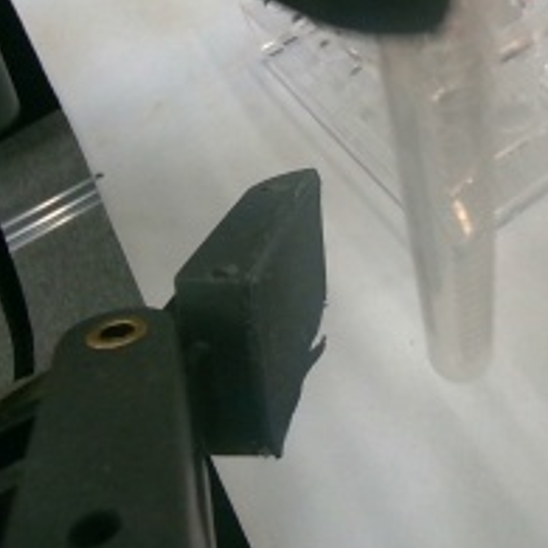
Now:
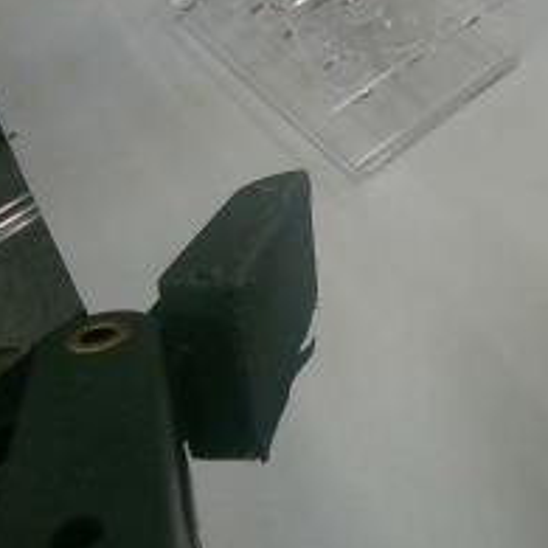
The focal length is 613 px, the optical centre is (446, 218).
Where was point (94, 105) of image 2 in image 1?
[179, 149]
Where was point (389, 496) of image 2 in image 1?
out of view
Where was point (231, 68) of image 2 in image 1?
[319, 121]
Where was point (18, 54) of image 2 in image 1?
[104, 88]
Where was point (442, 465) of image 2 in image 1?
out of view
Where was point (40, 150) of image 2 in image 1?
[125, 193]
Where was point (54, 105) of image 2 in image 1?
[140, 145]
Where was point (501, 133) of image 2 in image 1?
out of view
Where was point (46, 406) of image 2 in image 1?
on the gripper
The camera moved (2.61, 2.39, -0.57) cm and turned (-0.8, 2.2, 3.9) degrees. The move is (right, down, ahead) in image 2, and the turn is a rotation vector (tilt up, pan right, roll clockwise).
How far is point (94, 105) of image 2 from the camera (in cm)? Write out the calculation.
In image 1: (179, 149)
Lens distortion: small
With the camera's turn undone = (179, 149) rotated by (0.8, -2.2, -3.9) degrees = (146, 159)
Parallax in y = 159 − 105 = 54 px
Pixels from centre = 159 − 218 = -59 px
Depth = (focal length × move down − pixels from centre × move ahead) / parallax = (613 × 2.39 − (-59) × (-0.57)) / 54 = (1465.07 − 33.63) / 54 = 1431.44 / 54 = 26.5 cm
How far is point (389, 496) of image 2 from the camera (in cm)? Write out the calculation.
In image 1: out of view, so can't triangulate
Depth by eye ≈ 15.5 cm
